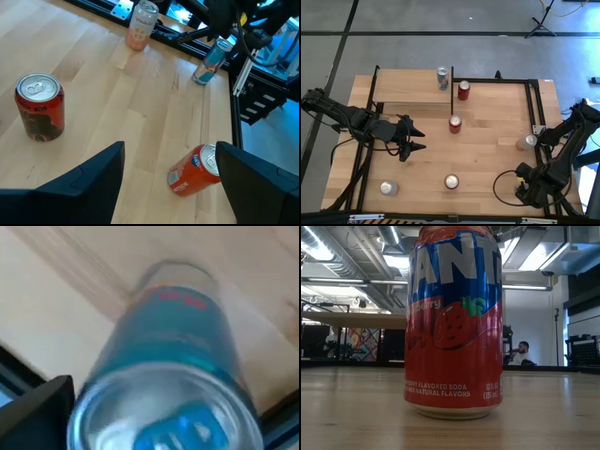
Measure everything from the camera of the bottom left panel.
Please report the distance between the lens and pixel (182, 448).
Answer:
0.087 m
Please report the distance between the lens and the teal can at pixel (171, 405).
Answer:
0.085 m
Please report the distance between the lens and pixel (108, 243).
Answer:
0.209 m
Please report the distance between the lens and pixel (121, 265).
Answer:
0.213 m
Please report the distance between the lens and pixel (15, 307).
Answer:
0.234 m
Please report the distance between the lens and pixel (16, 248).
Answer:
0.216 m
